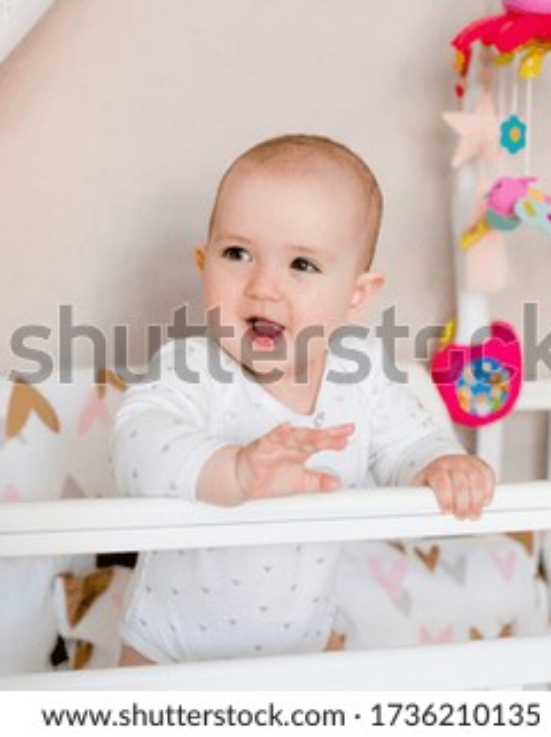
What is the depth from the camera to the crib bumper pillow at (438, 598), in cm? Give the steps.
Opposite edges: (337, 599), (547, 586)
True size across the line of sight ≈ 26.4 cm
Size in pixels = sqrt((547 - 337)^2 + (599 - 586)^2) = 210 px
Focal length ≈ 1370 px
Distance from the camera = focal length * true size / size in pixels = 1370 * 26.4 / 210 = 172.2 cm
